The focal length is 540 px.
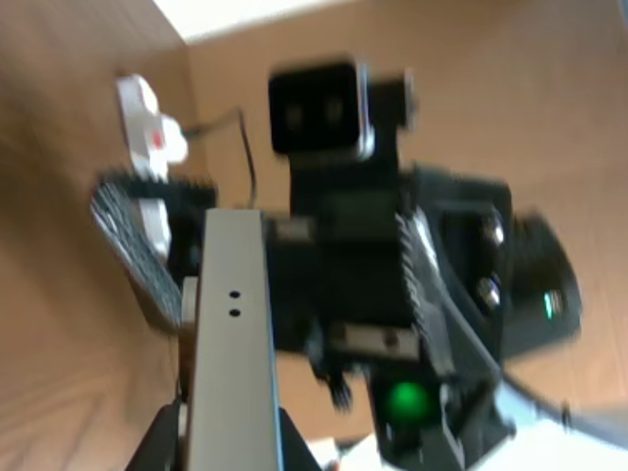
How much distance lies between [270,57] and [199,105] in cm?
16.0

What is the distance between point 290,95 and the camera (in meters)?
0.236

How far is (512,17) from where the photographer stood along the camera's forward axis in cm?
99.1

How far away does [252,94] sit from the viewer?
1005mm

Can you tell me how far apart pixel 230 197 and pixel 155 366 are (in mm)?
476

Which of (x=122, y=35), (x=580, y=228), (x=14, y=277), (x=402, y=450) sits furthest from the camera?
(x=580, y=228)

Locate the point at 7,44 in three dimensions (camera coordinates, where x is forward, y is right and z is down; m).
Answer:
(0.388, -0.234, -0.148)

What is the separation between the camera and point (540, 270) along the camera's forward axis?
10.03 inches

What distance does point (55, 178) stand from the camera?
0.424m

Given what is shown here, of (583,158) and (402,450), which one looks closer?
(402,450)

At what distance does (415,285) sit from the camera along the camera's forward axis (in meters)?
0.151

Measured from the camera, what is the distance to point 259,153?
3.267 feet

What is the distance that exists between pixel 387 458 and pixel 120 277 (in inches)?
12.87

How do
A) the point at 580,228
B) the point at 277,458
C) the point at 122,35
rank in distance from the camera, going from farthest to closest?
the point at 580,228 > the point at 122,35 > the point at 277,458

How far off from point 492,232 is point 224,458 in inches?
5.24

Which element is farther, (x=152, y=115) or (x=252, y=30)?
(x=252, y=30)

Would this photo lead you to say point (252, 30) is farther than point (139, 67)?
Yes

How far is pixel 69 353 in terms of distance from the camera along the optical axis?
1.294ft

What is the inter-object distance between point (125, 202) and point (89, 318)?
0.949 feet

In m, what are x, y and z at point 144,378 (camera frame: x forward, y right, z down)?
(0.531, -0.173, 0.146)

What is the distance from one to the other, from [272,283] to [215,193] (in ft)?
0.189

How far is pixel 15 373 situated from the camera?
32.3 centimetres

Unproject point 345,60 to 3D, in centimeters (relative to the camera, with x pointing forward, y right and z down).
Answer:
(23.0, 1.2, -7.3)
